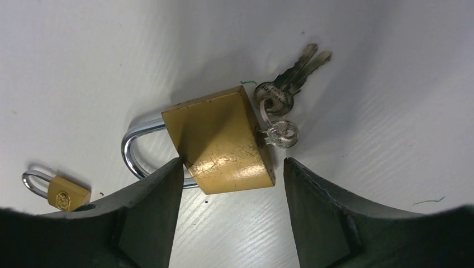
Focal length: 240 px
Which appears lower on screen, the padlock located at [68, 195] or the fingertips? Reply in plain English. In the picture, the padlock located at [68, 195] appears lower than the fingertips.
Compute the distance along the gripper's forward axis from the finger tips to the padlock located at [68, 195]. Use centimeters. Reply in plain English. Along where the gripper points, the separation between its tips and the padlock located at [68, 195] is 0.7 cm.
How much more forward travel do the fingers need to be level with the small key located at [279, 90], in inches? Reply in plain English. The fingertips would come level with the small key located at [279, 90] after a forward move of 0.8 in.
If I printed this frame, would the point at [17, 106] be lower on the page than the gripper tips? No.
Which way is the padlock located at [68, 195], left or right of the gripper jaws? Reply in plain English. Relative to the gripper, the padlock located at [68, 195] is on the left.
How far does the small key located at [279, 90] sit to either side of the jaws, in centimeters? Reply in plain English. Centering the tool tip on the small key located at [279, 90] calls for a sideways translation of 2.5 cm right.
